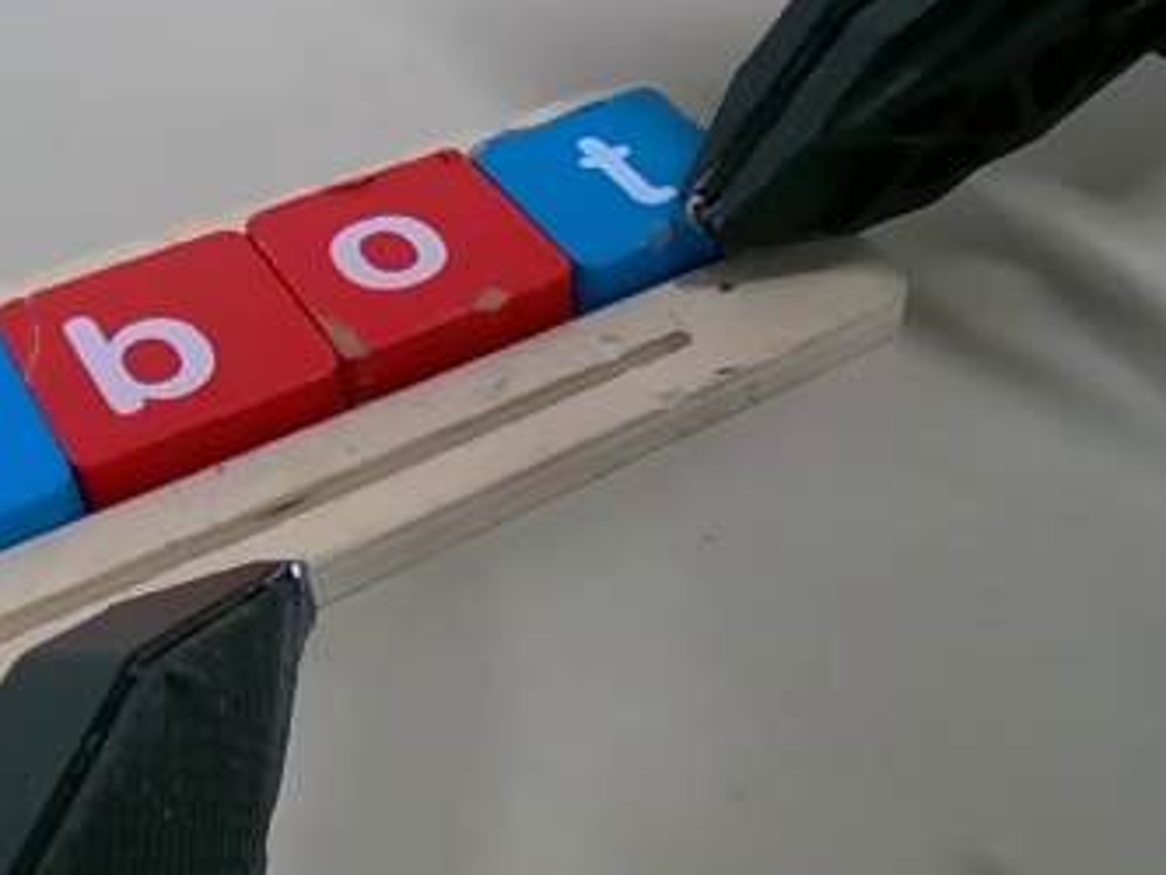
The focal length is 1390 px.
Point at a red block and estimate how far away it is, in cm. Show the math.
Location: (425, 274)
Edge pixels: (308, 310), (525, 221)
Span in the image = sqrt((525 - 308)**2 + (310 - 221)**2) = 235 px
Physical span ~ 2.9 cm
Depth = focal length * physical span / span in the image = 1390 * 2.9 / 235 = 17.2 cm
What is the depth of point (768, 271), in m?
0.17
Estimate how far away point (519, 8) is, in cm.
22.2
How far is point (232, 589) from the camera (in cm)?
9.2
